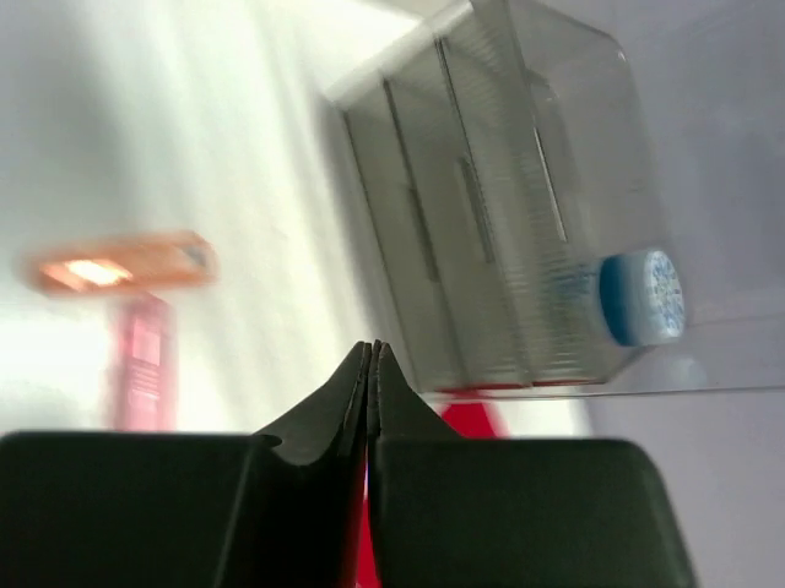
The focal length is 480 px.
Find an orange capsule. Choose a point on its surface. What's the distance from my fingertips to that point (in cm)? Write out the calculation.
Where the fingertips would meet: at (372, 354), depth ≈ 14.9 cm
Orange capsule: at (167, 260), depth ≈ 26.1 cm
Ahead = object depth − fingertip depth = 26.1 − 14.9 = 11.2 cm
Right of the fingertips ≈ -11.7 cm
Down from the fingertips ≈ -3.9 cm
Total distance = √(ahead² + right² + down²) = √(11.2² + (-11.7)² + (-3.9)²) = 16.7 cm
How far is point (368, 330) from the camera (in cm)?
36.7
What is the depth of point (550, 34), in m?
0.371
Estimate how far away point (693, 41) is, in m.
0.384
